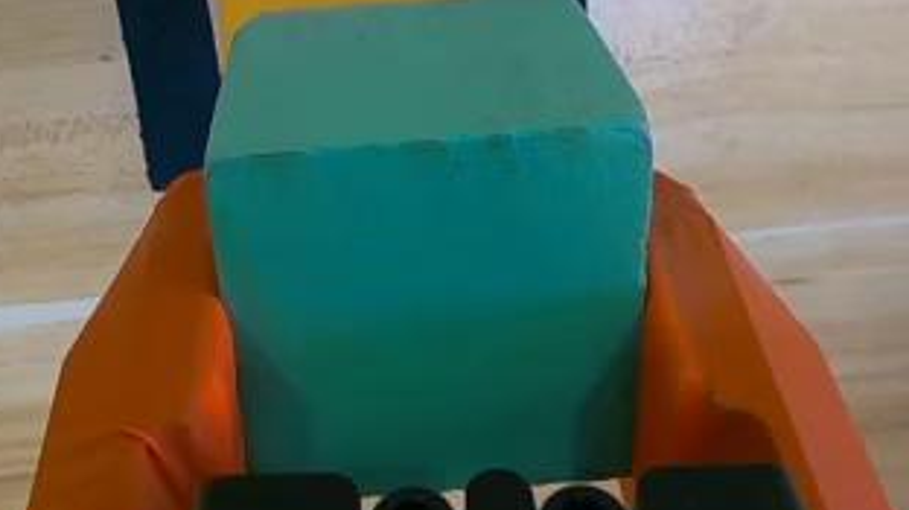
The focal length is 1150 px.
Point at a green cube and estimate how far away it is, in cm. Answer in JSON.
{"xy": [432, 231], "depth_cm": 10.9}
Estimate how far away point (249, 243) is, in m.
0.109
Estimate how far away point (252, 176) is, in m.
0.107
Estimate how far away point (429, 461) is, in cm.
12.0
